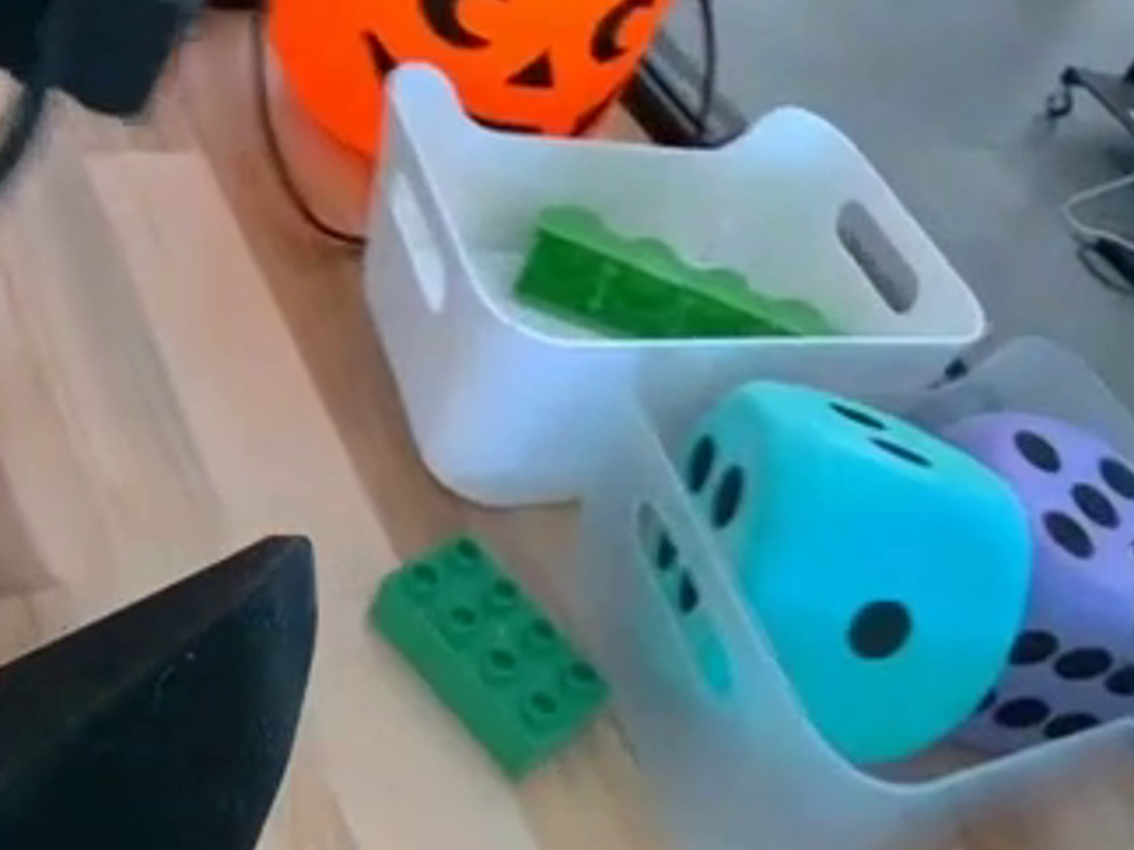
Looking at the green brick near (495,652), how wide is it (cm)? about 3.6 cm
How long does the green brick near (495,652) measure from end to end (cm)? about 6.6 cm
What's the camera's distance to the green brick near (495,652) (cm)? about 30.6 cm
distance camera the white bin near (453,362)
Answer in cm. about 33.6 cm
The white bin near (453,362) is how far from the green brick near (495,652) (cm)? about 8.6 cm
